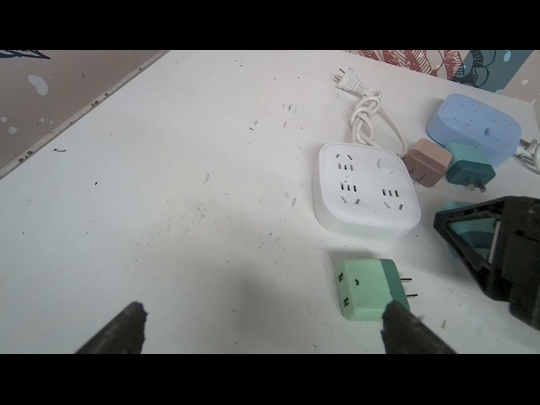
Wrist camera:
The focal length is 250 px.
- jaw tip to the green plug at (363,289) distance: 12.9 centimeters
